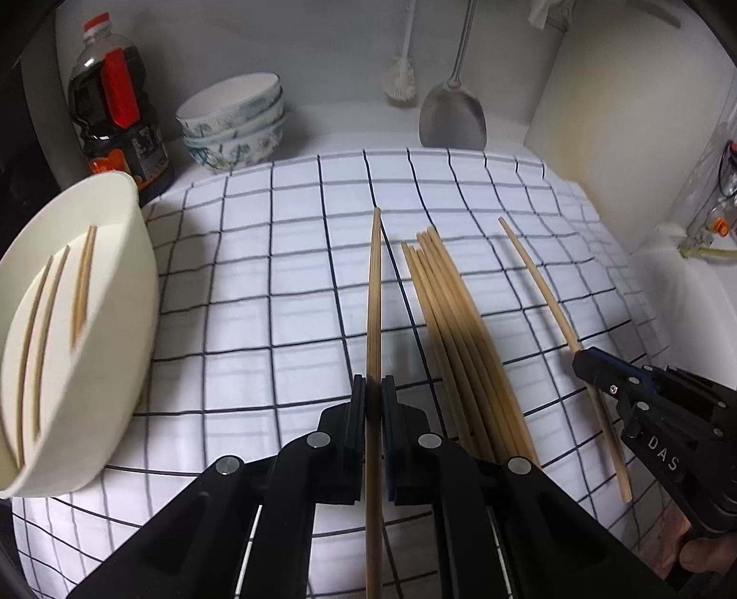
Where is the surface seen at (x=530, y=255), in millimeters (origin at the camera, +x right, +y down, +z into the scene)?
(151, -42, 242)

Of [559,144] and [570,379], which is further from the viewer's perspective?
[559,144]

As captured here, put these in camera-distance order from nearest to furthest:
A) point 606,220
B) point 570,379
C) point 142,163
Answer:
point 570,379 < point 142,163 < point 606,220

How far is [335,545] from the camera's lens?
0.113 m

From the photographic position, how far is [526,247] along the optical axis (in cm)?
24.7

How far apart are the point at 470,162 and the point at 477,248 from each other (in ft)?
0.409

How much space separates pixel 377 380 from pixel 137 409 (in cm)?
16.3

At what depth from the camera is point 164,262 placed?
208 millimetres

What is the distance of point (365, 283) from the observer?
0.690ft

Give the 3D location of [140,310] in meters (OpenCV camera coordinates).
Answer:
(-0.139, 0.005, 0.137)

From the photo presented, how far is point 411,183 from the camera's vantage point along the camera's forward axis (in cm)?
27.3

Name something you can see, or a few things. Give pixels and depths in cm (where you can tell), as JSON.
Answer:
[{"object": "white brush", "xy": [400, 84], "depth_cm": 30.4}, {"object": "single wooden chopstick", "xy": [374, 297], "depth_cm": 15.8}, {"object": "dark sauce bottle", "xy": [117, 112]}, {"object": "checked cloth", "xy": [278, 288], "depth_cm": 20.2}, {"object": "white oval container", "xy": [122, 373]}, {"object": "metal spatula", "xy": [452, 117], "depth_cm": 28.1}]

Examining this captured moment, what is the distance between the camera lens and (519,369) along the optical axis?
179 mm

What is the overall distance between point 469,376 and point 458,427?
3.5 cm

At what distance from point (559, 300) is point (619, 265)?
0.156m

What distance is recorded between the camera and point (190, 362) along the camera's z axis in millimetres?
164

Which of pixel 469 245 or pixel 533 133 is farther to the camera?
pixel 533 133

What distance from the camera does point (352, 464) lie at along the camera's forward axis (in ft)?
0.227
